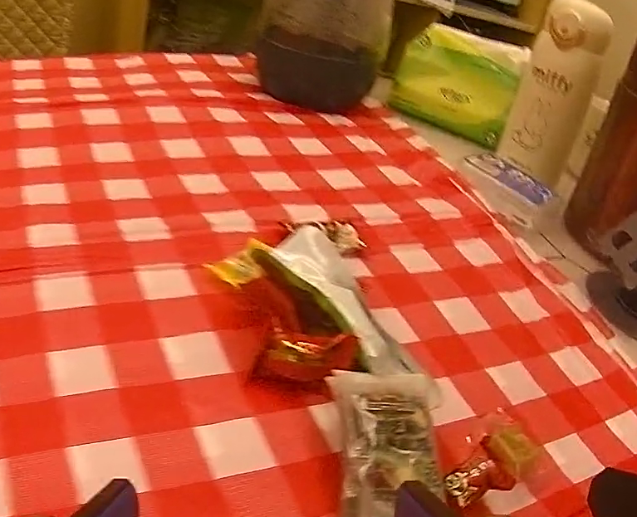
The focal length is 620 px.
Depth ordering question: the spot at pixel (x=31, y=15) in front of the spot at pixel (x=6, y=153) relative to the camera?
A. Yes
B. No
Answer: B
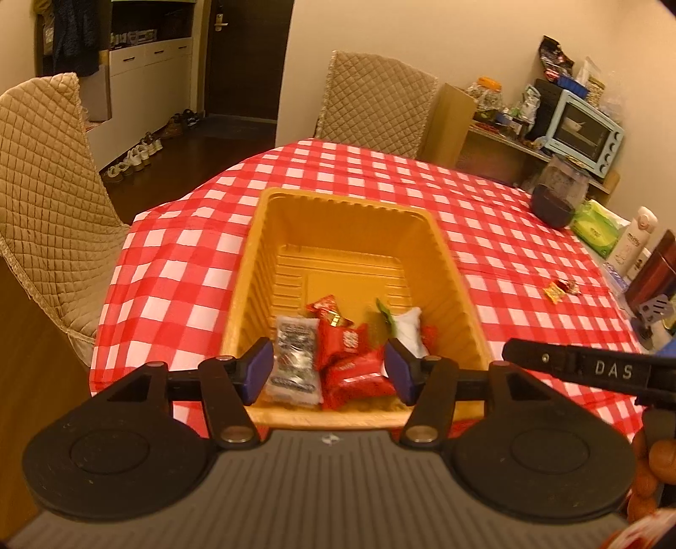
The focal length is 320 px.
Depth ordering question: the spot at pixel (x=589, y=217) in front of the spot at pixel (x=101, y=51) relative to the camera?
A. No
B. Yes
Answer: B
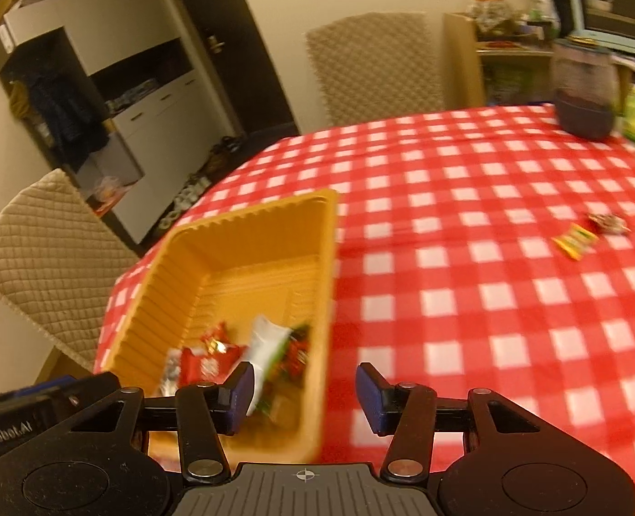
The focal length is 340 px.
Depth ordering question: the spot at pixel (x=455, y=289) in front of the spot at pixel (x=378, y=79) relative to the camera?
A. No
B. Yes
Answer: B
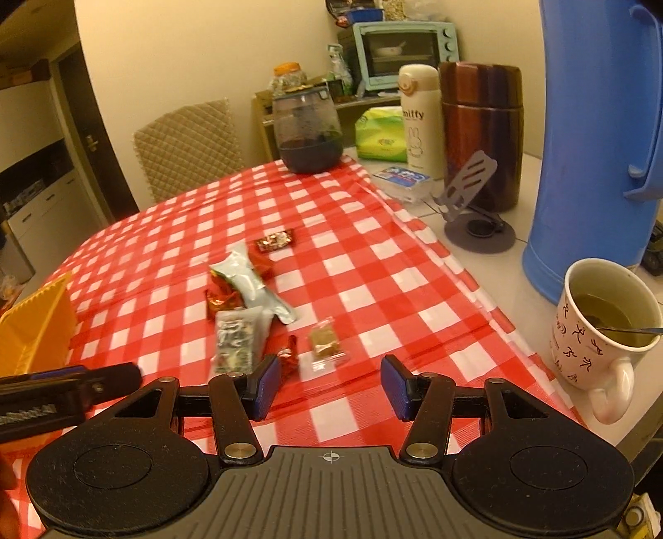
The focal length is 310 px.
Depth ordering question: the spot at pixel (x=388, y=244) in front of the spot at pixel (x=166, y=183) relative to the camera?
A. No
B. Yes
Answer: B
